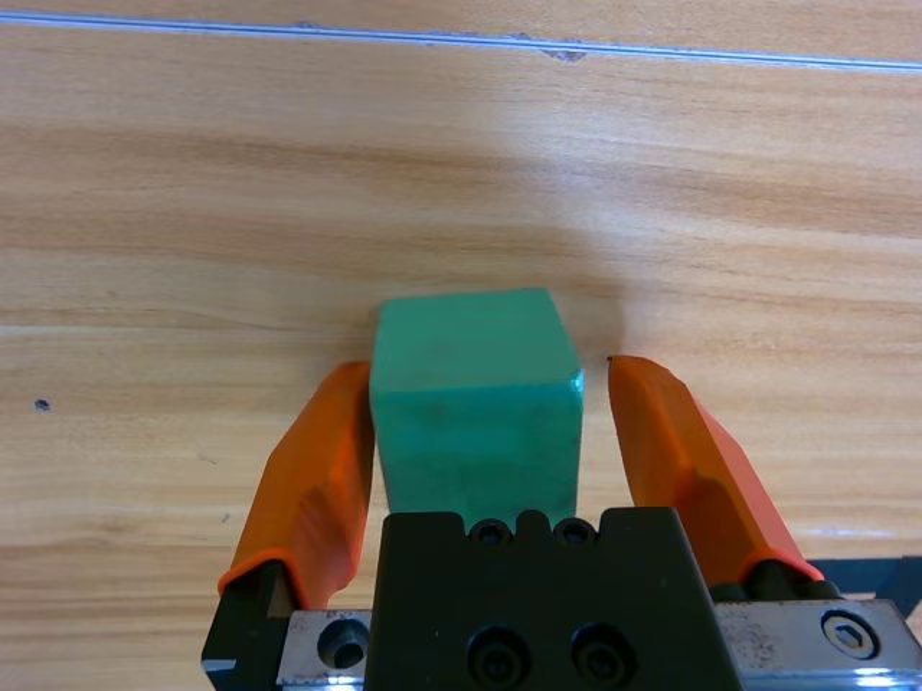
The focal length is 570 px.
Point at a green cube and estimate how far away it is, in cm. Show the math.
Pixel: (476, 396)
Edge pixels: (373, 418), (583, 403)
Size in the image = sqrt((583 - 373)^2 + (418 - 403)^2) = 211 px
Actual size ≈ 3.8 cm
Distance = focal length * actual size / size in the image = 570 * 3.8 / 211 = 10.3 cm
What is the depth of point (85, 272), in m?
0.13
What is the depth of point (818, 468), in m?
0.17
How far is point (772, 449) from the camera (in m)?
0.17
